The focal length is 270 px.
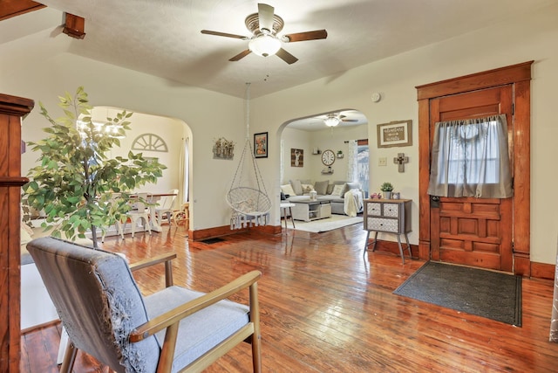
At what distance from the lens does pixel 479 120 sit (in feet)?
10.5

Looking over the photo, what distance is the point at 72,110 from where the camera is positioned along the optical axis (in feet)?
11.8

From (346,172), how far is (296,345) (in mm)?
7602

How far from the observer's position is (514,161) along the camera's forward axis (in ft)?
9.83

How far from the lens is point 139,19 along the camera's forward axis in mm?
2854

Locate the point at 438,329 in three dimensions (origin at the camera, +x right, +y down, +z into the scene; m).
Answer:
(1.19, 1.07, 2.00)

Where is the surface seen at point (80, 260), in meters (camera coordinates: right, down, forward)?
(-0.66, 0.25, 0.89)

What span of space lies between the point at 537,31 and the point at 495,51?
360 mm

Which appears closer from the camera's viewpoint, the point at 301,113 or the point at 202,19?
the point at 202,19

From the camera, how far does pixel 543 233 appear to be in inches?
113

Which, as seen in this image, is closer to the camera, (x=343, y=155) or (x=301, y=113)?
(x=301, y=113)

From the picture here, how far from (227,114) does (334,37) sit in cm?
285

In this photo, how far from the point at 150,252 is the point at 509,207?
4.81 meters

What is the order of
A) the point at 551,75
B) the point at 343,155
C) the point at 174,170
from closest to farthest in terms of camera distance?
the point at 551,75 < the point at 174,170 < the point at 343,155

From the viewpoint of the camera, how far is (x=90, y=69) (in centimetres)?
373

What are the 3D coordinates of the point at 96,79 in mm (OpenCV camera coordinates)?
(-2575, -1512, 3785)

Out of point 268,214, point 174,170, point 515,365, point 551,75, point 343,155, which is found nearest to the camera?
point 515,365

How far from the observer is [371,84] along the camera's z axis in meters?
4.03

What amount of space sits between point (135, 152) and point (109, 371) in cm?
622

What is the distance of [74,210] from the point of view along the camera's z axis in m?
1.46

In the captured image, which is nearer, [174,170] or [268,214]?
[268,214]

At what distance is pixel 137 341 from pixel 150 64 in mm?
4071

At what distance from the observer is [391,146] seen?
3.88m
